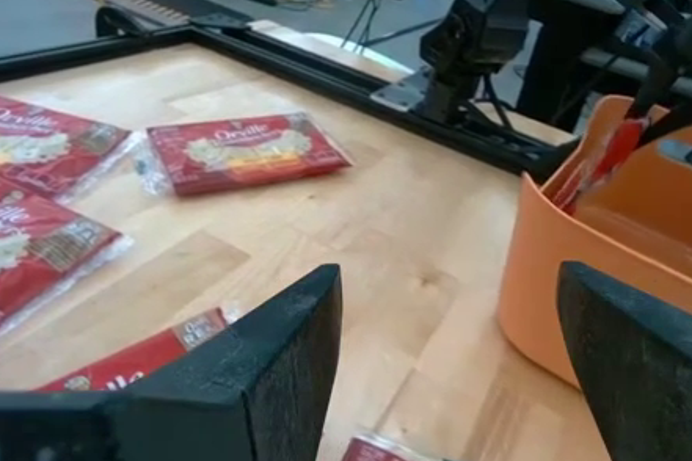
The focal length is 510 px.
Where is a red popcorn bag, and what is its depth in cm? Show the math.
Position in the image: (203, 157)
Edge pixels: (138, 164), (334, 144)
Apparent size = √((334 - 138)² + (164 - 144)²) = 197 px
Physical size ≈ 17.4 cm
Depth = focal length × physical size / apparent size = 510 × 17.4 / 197 = 45.0 cm
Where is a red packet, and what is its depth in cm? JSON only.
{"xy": [137, 361], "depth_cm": 26.5}
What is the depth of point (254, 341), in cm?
7.0
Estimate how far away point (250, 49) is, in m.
0.662
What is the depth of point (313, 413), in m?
0.085
